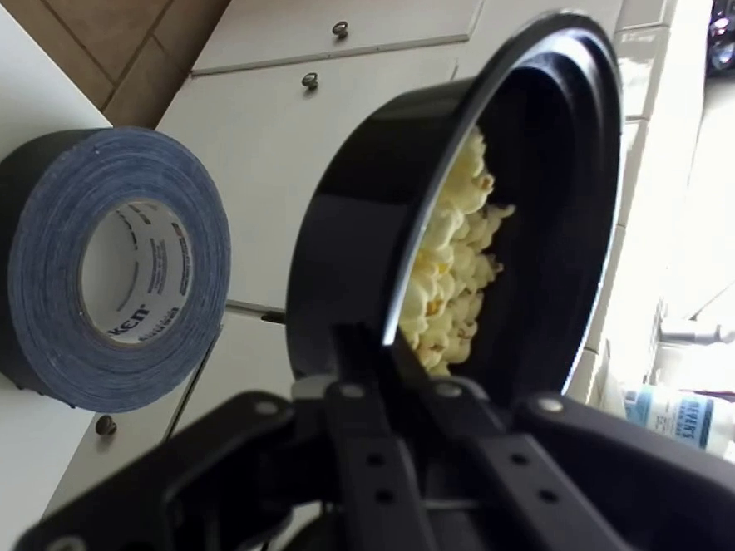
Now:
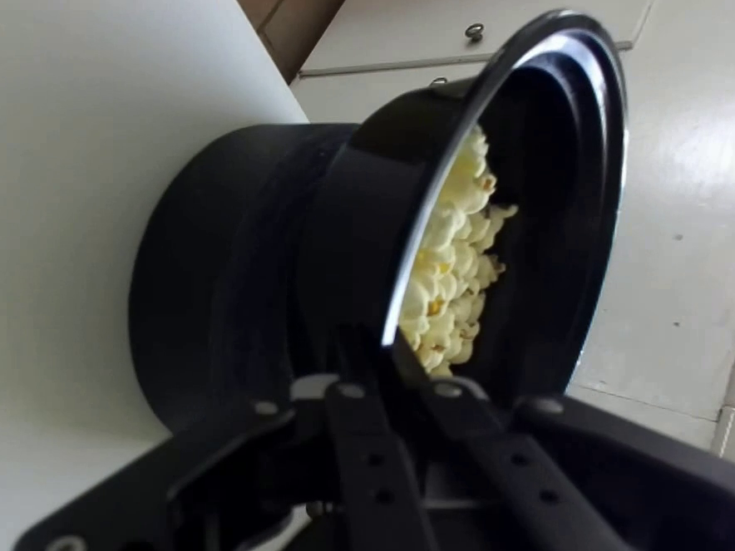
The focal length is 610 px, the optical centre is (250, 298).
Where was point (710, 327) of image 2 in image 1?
hidden
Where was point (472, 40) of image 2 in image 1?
[339, 37]
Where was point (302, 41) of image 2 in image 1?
[191, 42]
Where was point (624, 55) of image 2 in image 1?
[461, 47]
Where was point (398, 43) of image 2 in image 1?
[277, 42]
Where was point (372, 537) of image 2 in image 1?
on the gripper
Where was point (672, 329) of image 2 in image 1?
hidden
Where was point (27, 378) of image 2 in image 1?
out of view
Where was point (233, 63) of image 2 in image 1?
[31, 85]
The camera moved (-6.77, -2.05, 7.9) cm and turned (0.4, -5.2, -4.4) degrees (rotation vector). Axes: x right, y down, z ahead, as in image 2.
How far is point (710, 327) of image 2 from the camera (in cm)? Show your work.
Same point in image 1: hidden, so can't triangulate
Estimated depth ≈ 57.4 cm
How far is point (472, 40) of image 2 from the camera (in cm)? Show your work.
Same point in image 1: (339, 37)
Lens distortion: small
Without the rotation = (339, 37) rotated by (-0.4, 5.2, 4.4) degrees = (416, 47)
Parallax in x = 416 - 472 = -56 px
Pixels from centre = 416 - 250 = 166 px
Depth = (focal length * move right - pixels from centre * move ahead) / parallax = (610 * (-6.77) - 166 * 7.9) / (-56) = (-4129.7 - 1311.4) / (-56) = -5441.1 / (-56) = 97.2 cm
